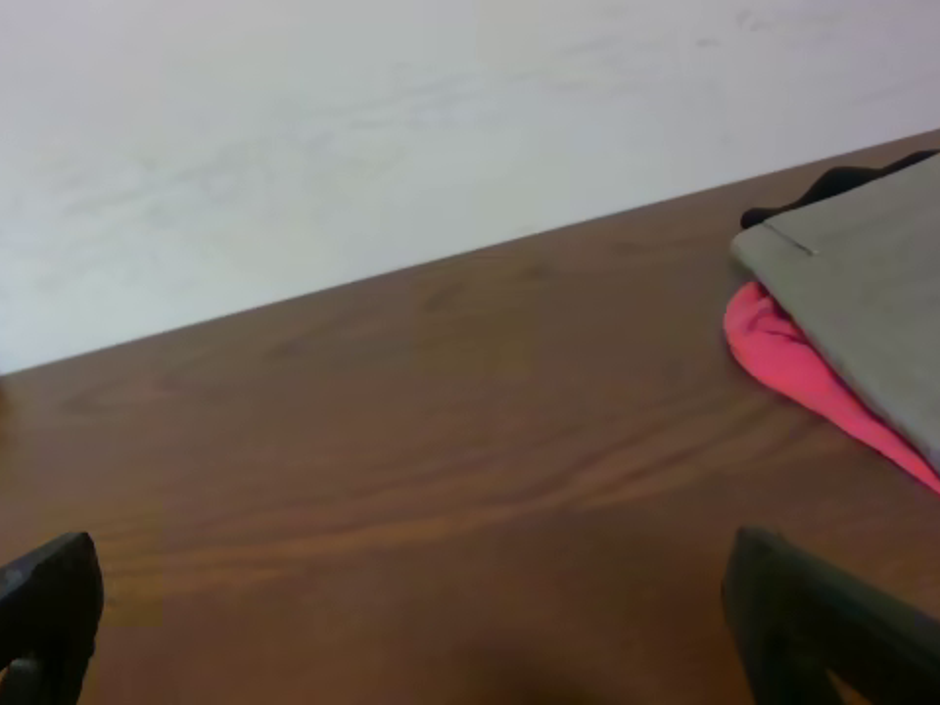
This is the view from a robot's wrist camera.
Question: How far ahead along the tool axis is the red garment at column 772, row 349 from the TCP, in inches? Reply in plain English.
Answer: The remaining forward travel before the fingers are even with the red garment at column 772, row 349 is 10.1in.

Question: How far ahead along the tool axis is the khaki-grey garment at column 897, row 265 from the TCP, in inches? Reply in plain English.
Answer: The remaining forward travel before the fingers are even with the khaki-grey garment at column 897, row 265 is 11.1in.

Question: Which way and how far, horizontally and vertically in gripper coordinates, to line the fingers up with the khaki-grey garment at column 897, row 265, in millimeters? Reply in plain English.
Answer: The in-plane displacement from the gripper axis to the khaki-grey garment at column 897, row 265 amounts to 282mm right and 35mm down.

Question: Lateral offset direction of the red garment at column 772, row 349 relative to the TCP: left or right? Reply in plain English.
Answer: Relative to the end effector, the red garment at column 772, row 349 falls on the right.

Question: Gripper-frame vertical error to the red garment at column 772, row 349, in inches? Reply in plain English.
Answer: The up/down move of the end effector in its own frame that lines it up with the red garment at column 772, row 349 is 3.1in down.

